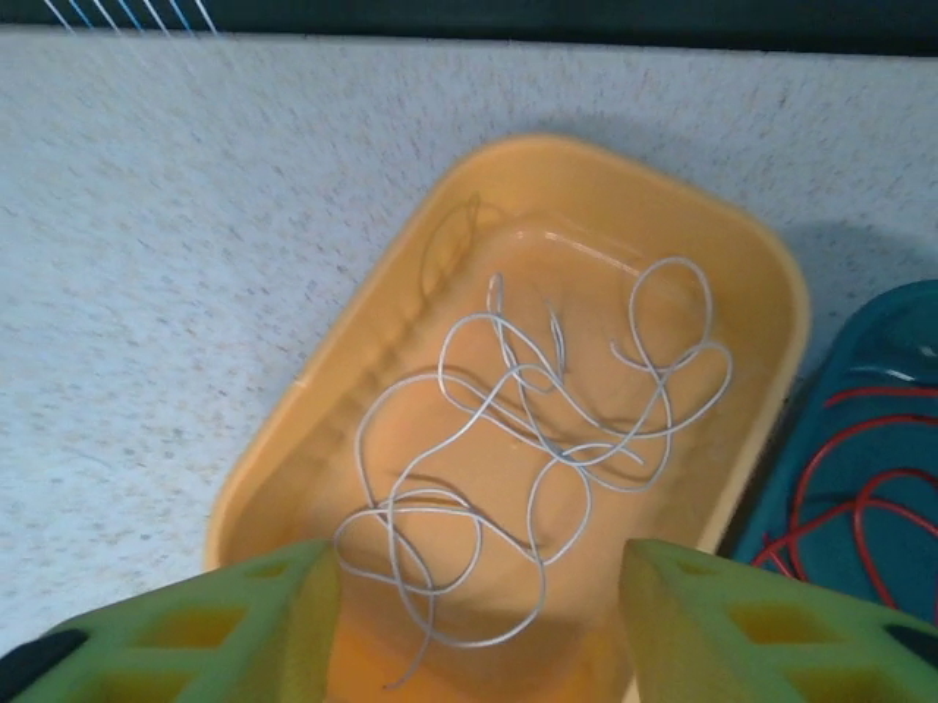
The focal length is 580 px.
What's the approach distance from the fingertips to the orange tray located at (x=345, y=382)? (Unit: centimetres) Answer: 15.1
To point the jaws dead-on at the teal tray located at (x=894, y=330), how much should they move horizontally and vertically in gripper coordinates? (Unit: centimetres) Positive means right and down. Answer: +17.6, +2.3
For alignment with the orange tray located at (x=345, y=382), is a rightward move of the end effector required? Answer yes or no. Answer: No
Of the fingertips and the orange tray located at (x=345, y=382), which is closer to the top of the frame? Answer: The orange tray located at (x=345, y=382)
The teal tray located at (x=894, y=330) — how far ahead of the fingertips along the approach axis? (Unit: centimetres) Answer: 15.2
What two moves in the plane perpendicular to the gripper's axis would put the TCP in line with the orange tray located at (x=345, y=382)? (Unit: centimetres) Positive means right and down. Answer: -5.7, +4.9
